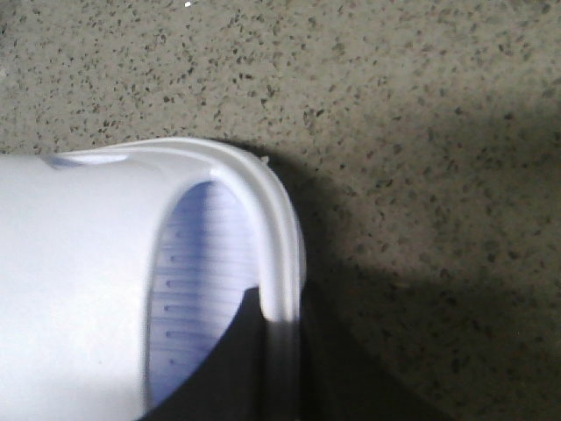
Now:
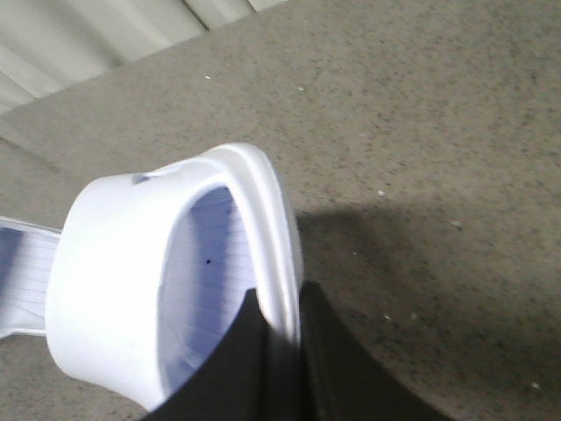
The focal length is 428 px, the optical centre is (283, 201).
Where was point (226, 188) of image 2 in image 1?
moved
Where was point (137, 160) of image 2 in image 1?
out of view
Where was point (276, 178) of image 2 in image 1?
moved
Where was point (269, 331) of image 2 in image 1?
on the gripper
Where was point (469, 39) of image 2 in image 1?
out of view
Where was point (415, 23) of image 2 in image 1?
out of view
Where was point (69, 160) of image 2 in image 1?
out of view
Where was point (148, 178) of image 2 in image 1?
moved
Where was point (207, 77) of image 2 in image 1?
out of view
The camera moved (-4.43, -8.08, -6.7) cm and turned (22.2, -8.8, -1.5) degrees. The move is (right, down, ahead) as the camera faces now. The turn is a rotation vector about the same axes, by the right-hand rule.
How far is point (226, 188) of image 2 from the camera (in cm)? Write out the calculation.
Match in image 1: it moved, so can't triangulate
Depth ≈ 13.3 cm
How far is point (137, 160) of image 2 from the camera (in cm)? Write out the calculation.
Match in image 1: out of view, so can't triangulate
Depth ≈ 48.7 cm
